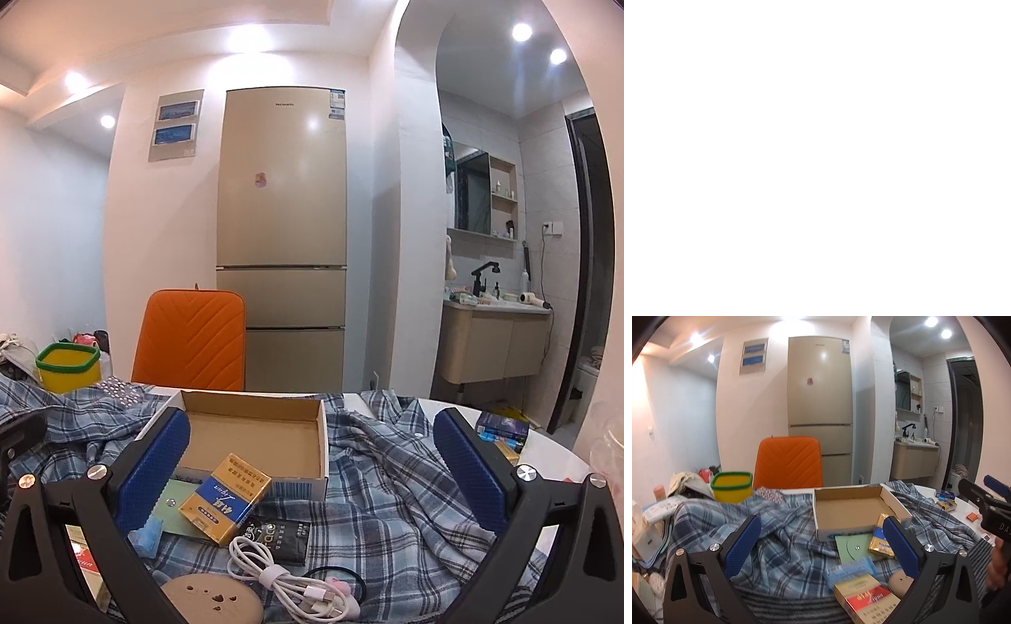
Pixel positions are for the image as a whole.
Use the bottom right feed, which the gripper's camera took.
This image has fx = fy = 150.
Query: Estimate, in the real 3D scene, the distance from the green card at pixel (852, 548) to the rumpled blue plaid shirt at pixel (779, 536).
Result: 6.1 inches.
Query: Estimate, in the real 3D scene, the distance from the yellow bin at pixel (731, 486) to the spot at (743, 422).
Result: 53.4 inches.
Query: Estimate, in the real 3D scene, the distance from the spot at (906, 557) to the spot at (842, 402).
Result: 45.6 inches.
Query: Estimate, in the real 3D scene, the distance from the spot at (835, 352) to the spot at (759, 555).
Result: 52.7 inches.
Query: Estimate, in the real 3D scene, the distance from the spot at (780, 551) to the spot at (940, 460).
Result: 86.8 inches.
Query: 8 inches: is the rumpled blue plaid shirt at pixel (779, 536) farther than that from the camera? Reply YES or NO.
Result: YES.
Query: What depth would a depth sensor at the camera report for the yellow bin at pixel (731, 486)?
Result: 14.1 inches.
